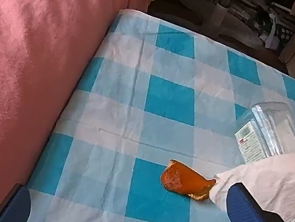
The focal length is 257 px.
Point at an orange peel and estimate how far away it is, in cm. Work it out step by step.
Pixel: (185, 180)
Edges: (180, 194), (192, 169)
Apparent size = sqrt((192 - 180)^2 + (194 - 169)^2) = 28 px
Actual size ≈ 2.4 cm
Depth = focal length * actual size / apparent size = 257 * 2.4 / 28 = 22.0 cm
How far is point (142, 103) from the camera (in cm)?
26.5
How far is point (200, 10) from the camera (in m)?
0.998
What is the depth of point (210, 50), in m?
0.357
